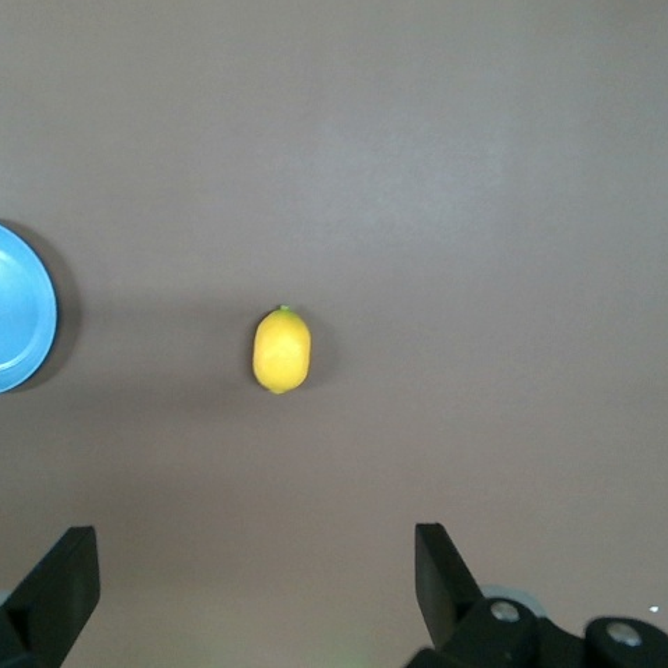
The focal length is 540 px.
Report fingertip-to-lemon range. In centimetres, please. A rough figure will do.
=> About 38 cm from the lemon.
